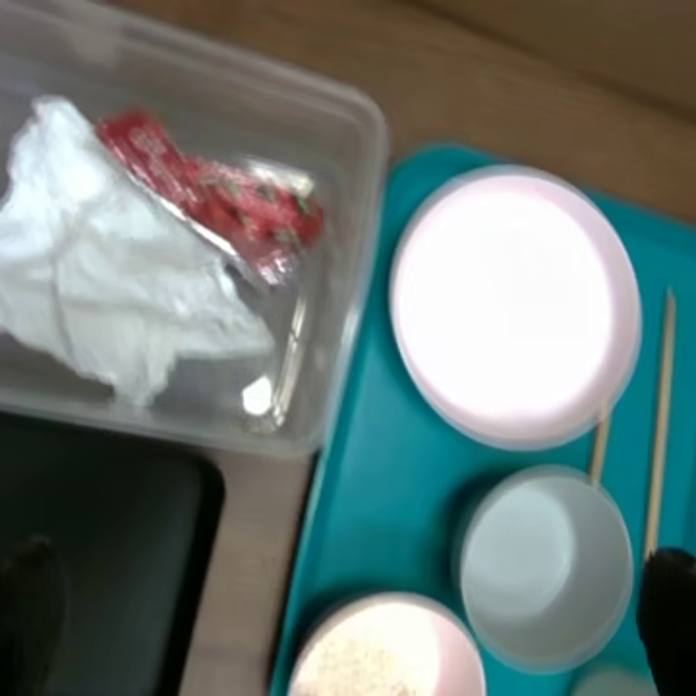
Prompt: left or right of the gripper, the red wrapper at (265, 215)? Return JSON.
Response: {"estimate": "left"}

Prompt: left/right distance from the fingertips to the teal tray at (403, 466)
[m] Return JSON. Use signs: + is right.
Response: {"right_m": 0.031}

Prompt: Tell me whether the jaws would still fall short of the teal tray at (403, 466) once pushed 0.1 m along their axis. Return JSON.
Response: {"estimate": true}

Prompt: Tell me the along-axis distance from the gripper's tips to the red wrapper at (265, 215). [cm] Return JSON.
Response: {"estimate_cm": 30.1}

